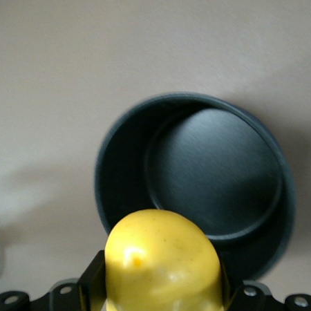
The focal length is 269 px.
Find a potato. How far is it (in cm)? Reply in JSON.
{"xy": [163, 271], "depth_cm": 12.6}
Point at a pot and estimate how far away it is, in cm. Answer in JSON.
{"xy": [214, 180], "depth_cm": 28.0}
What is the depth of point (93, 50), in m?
0.310
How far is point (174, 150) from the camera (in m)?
0.288
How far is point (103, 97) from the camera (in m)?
0.319
